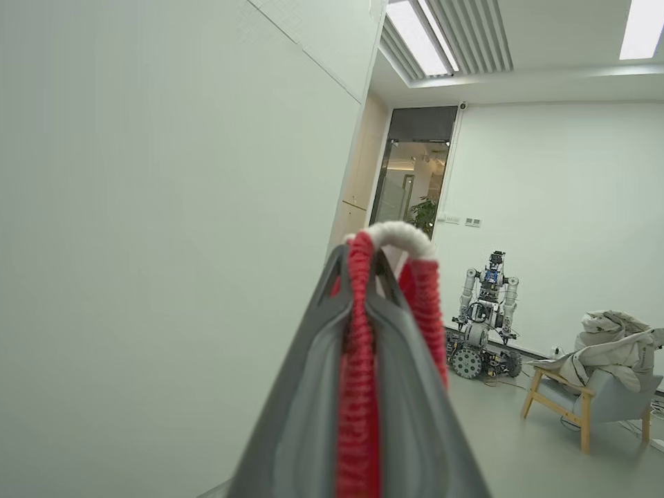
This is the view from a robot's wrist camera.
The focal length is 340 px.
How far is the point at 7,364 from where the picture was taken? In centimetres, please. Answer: 51.5 cm.
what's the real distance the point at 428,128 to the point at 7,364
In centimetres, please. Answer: 426.4 cm.
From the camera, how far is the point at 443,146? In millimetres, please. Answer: 3930 mm.
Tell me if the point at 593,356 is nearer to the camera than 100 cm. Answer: No.
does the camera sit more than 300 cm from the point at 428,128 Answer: Yes.
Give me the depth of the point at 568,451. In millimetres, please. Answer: 1715 mm.
